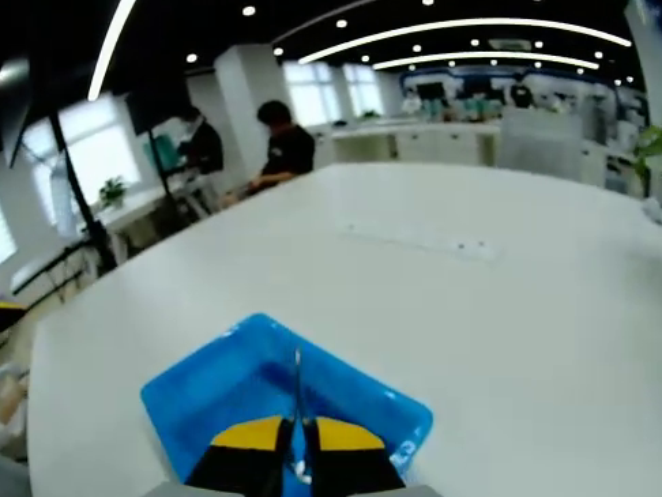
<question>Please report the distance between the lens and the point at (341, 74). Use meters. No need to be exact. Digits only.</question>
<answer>5.4</answer>
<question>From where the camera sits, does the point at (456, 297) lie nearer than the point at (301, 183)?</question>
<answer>Yes.</answer>
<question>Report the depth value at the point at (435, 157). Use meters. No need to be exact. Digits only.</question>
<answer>2.4</answer>
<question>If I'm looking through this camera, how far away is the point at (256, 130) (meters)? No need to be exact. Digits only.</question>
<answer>3.5</answer>
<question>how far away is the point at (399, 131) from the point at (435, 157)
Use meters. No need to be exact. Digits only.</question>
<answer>0.4</answer>
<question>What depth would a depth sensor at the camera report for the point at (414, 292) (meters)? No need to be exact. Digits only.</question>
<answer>0.3</answer>
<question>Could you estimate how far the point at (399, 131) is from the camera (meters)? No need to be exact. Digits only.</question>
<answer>2.5</answer>
